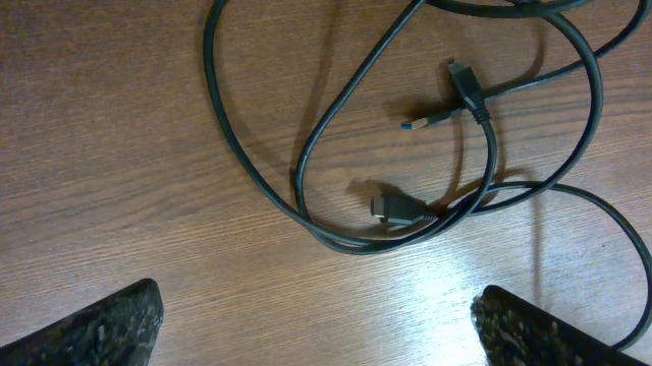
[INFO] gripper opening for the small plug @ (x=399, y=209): 2 cm.
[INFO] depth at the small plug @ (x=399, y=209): 22 cm.
